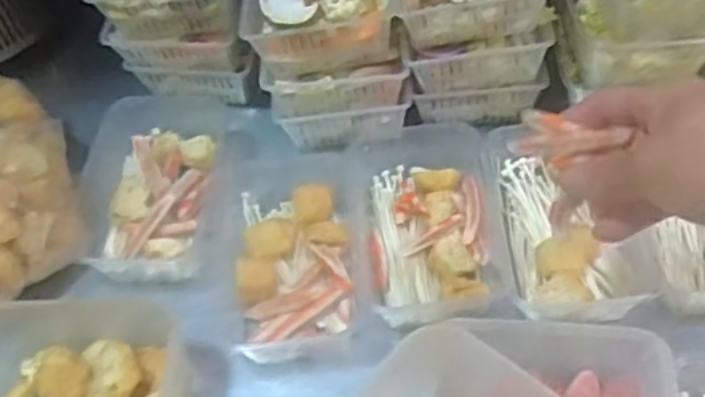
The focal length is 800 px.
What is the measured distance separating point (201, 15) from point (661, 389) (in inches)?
16.52

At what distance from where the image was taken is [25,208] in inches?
23.34

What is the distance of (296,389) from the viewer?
573 millimetres

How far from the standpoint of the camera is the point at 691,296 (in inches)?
21.93

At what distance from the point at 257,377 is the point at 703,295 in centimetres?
31.9

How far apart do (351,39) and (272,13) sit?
60 mm

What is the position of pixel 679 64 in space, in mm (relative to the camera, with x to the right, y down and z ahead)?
(238, -98, 578)

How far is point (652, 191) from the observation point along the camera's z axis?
359mm

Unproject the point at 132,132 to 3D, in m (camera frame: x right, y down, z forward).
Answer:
(-0.188, -0.057, 0.689)

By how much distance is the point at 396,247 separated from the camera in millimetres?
607

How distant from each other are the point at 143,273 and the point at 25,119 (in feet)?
0.580

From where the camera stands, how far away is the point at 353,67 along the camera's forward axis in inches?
24.01

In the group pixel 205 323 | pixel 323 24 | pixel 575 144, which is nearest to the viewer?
pixel 575 144

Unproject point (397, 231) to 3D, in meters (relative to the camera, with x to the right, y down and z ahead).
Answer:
(0.035, 0.025, 0.613)

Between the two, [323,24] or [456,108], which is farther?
[456,108]

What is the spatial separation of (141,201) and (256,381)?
17.8cm

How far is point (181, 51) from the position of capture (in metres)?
0.657

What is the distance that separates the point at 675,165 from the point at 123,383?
0.383 m

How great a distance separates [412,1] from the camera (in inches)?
22.27

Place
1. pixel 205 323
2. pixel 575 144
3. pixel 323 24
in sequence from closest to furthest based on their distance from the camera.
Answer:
1. pixel 575 144
2. pixel 323 24
3. pixel 205 323

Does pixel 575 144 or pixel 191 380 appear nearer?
pixel 575 144

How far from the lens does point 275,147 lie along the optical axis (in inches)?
28.18
